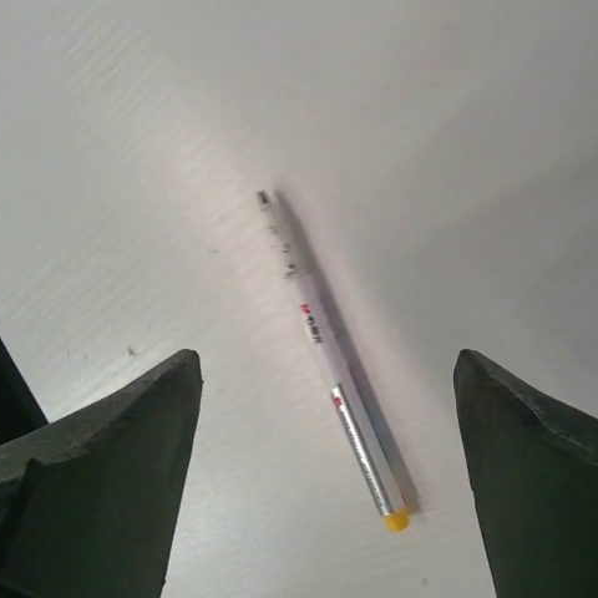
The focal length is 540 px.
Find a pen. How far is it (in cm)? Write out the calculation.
Position in the image: (350, 408)
Endpoints: (262, 191), (400, 530)
Size in the image = √((400 − 262)² + (530 − 191)²) = 366 px
Real size ≈ 13.8 cm
Depth = focal length × real size / size in the image = 540 × 13.8 / 366 = 20.4 cm
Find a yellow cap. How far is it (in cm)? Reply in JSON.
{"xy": [398, 520], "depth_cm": 20.2}
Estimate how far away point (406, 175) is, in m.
0.18
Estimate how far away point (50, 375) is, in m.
0.26
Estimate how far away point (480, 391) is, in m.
0.12
